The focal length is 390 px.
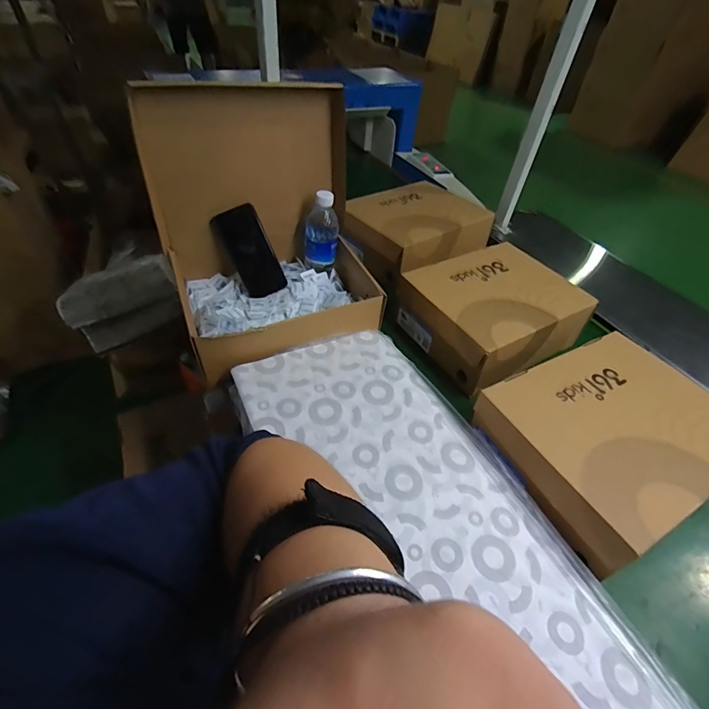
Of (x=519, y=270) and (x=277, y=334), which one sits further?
(x=519, y=270)

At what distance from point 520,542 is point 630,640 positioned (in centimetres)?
12.8

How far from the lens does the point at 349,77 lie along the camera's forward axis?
1.171 m

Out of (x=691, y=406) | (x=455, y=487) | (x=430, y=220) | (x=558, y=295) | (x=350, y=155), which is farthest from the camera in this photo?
(x=350, y=155)

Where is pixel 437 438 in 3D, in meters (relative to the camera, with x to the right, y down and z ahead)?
(0.115, 0.117, 0.546)

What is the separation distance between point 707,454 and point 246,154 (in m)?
0.794

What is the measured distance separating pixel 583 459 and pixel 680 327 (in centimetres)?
64.9

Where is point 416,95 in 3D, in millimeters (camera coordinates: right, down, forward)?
(206, -865, 1310)

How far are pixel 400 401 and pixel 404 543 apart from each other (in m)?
0.203

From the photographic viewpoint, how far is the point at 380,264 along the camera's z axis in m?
0.890

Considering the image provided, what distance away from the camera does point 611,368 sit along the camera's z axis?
1.955ft

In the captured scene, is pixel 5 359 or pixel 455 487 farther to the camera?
pixel 5 359

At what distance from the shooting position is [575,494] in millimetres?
458

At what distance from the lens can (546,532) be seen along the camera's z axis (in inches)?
18.76

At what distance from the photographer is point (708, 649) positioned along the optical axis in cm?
46.8

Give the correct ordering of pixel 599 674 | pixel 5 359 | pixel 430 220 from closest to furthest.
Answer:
pixel 599 674, pixel 430 220, pixel 5 359

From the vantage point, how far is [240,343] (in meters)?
0.583

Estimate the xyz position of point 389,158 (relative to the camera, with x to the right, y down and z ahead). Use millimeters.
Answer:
(120, -681, 1362)

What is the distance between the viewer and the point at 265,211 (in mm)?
744

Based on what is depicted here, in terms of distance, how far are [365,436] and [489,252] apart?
19.57 inches

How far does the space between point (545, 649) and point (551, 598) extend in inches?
1.98

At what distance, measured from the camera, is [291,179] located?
72.2 centimetres

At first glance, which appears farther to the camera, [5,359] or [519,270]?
[5,359]
